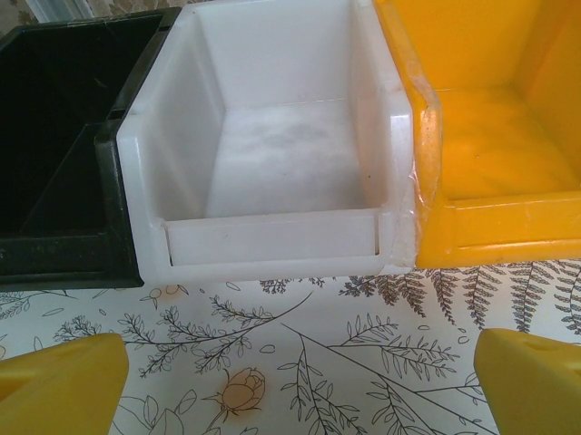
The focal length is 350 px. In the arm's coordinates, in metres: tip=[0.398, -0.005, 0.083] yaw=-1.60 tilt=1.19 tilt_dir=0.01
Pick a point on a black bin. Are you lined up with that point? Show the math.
Black bin: at (73, 76)
Where the gripper would land if lowered vertically: (316, 411)
Offset right in the picture ≈ -0.169 m
Offset up in the picture ≈ 0.218 m
Picture right, in the arm's axes = (cos(yaw), sin(yaw)) = (cos(-1.60), sin(-1.60)) = (-0.029, -1.000)
Picture up, in the arm's axes = (-sin(yaw), cos(yaw)) = (1.000, -0.029)
Move = offset right · picture right + offset up · picture up = -0.169 · (-0.029, -1.000) + 0.218 · (1.000, -0.029) = (0.223, 0.163) m
New position = tip + move = (0.398, -0.005) + (0.223, 0.163) = (0.621, 0.158) m
Length of the move = √(0.223² + 0.163²) = 0.276 m
Lined up (within 0.02 m)? 0.276 ≥ 0.02, so no
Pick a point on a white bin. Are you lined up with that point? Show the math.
White bin: at (265, 135)
Where the gripper would land if lowered vertically: (316, 411)
Offset right in the picture ≈ -0.029 m
Offset up in the picture ≈ 0.184 m
Picture right, in the arm's axes = (cos(yaw), sin(yaw)) = (cos(-1.60), sin(-1.60)) = (-0.029, -1.000)
Picture up, in the arm's axes = (-sin(yaw), cos(yaw)) = (1.000, -0.029)
Move = offset right · picture right + offset up · picture up = -0.029 · (-0.029, -1.000) + 0.184 · (1.000, -0.029) = (0.185, 0.024) m
New position = tip + move = (0.398, -0.005) + (0.185, 0.024) = (0.583, 0.019) m
Length of the move = √(0.185² + 0.024²) = 0.187 m
Lined up (within 0.02 m)? 0.187 ≥ 0.02, so no
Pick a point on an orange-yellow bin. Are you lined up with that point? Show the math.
Orange-yellow bin: at (488, 68)
Where the gripper would land if lowered vertically: (316, 411)
Offset right in the picture ≈ 0.137 m
Offset up in the picture ≈ 0.215 m
Picture right, in the arm's axes = (cos(yaw), sin(yaw)) = (cos(-1.60), sin(-1.60)) = (-0.029, -1.000)
Picture up, in the arm's axes = (-sin(yaw), cos(yaw)) = (1.000, -0.029)
Move = offset right · picture right + offset up · picture up = 0.137 · (-0.029, -1.000) + 0.215 · (1.000, -0.029) = (0.211, -0.143) m
New position = tip + move = (0.398, -0.005) + (0.211, -0.143) = (0.609, -0.148) m
Length of the move = √(0.211² + (-0.143)²) = 0.255 m
Lined up (within 0.02 m)? 0.255 ≥ 0.02, so no
